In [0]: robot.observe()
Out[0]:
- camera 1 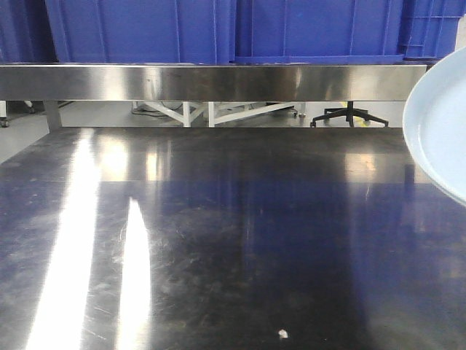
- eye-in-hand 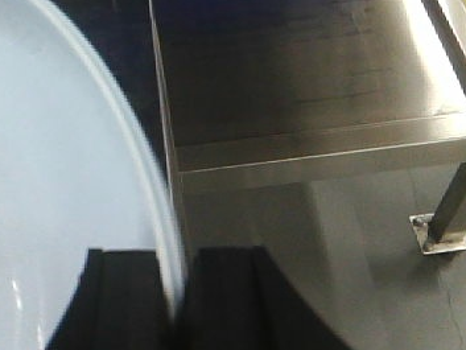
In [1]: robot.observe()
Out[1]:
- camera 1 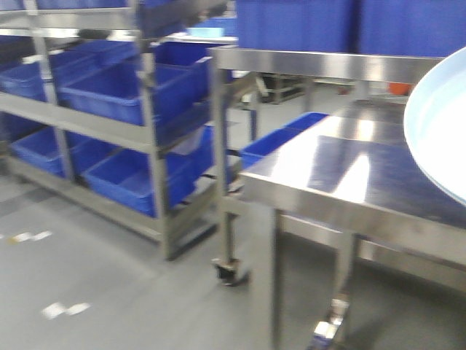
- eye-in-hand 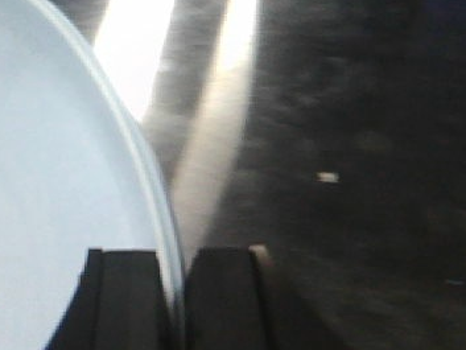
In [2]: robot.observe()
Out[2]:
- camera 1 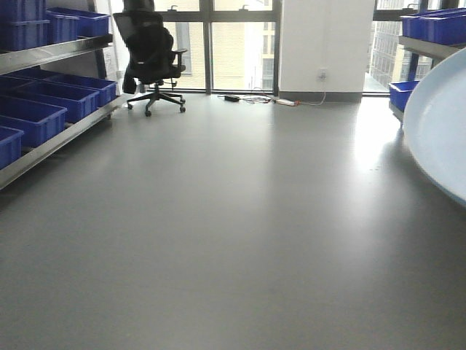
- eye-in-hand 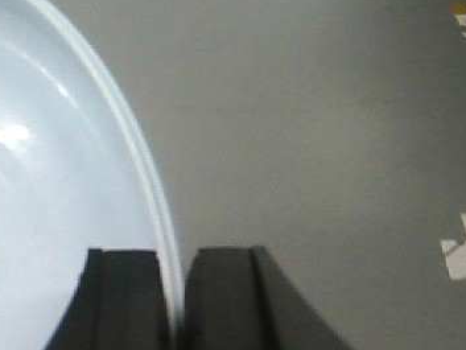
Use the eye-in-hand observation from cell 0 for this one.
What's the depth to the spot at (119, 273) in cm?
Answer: Maybe 10.6 cm.
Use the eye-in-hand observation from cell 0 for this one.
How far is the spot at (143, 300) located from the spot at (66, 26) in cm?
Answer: The distance is about 6.8 cm.
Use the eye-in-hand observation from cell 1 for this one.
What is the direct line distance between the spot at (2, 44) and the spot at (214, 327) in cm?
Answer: Just about 9.5 cm.
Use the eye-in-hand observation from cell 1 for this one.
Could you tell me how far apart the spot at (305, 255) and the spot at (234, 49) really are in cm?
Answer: About 13.4 cm.
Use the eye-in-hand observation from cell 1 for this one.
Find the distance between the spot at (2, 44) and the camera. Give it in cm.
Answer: The camera is 15.2 cm from the spot at (2, 44).
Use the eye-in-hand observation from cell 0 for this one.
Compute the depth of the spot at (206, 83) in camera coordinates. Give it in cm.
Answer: I'd say 90.7 cm.
